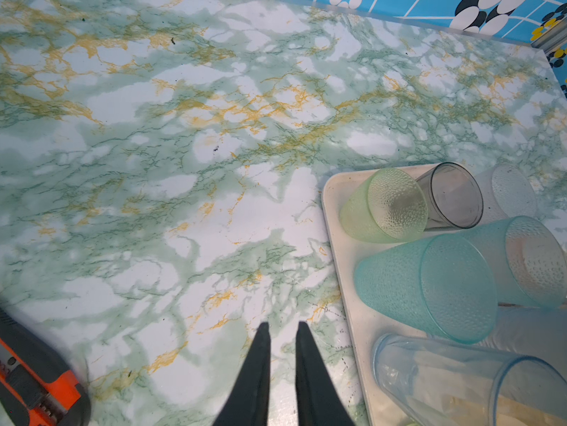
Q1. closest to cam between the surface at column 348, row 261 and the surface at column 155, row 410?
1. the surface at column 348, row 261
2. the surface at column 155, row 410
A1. 2

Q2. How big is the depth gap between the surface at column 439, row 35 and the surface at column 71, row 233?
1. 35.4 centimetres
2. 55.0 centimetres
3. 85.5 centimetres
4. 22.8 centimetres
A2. 4

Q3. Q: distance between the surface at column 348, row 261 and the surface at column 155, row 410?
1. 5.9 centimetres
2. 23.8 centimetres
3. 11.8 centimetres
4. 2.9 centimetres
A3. 2

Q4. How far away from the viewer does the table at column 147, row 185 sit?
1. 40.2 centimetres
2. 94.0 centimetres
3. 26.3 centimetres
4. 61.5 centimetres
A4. 3

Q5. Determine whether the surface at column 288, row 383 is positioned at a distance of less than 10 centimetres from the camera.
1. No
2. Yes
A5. 1

